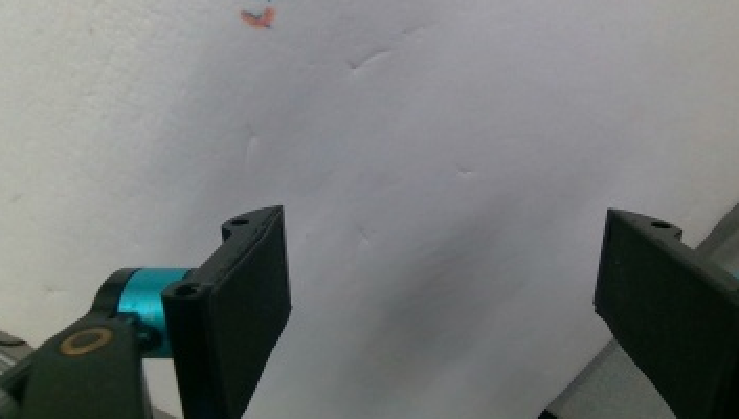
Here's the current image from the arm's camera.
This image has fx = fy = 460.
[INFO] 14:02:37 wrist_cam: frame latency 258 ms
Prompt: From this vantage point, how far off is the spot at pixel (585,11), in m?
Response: 0.119

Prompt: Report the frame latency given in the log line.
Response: 258 ms

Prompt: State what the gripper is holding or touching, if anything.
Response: Nothing

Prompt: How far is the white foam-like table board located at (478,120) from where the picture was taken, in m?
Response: 0.127

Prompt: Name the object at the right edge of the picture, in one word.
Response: Gripper

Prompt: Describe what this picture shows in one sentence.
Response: Two black gripper fingers, one with a teal metal part beside it, are spread open over a white, slightly dented surface with a small orange-red mark on it.

